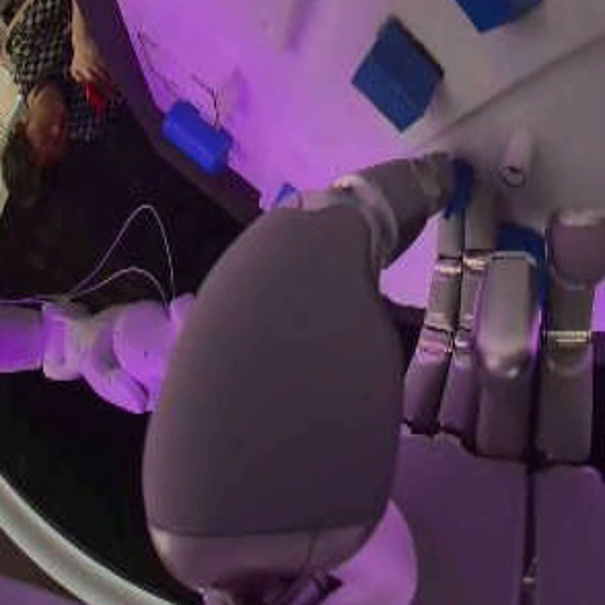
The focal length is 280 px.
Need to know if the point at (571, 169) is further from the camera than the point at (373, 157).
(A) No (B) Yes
A
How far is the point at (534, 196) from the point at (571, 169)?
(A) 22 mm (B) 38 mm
A
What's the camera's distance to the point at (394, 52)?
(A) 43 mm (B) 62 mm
B
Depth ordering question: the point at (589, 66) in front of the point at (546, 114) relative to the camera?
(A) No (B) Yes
B
